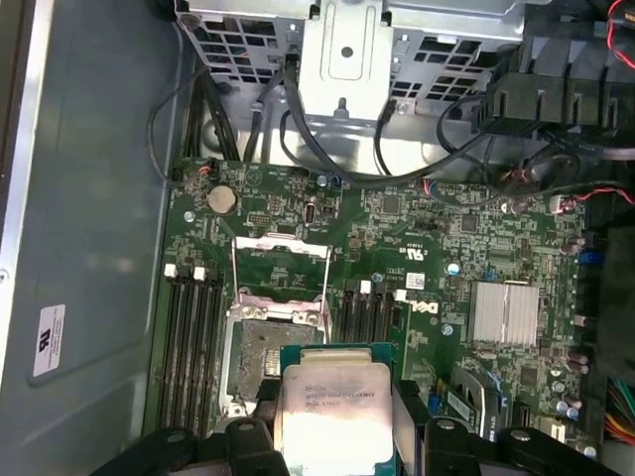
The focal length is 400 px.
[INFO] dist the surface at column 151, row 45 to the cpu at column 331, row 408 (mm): 235
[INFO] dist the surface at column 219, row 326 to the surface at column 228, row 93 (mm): 181
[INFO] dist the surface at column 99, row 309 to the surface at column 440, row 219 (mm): 227
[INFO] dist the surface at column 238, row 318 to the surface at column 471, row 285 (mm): 169
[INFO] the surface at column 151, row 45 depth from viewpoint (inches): 9.6
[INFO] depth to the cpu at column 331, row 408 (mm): 154
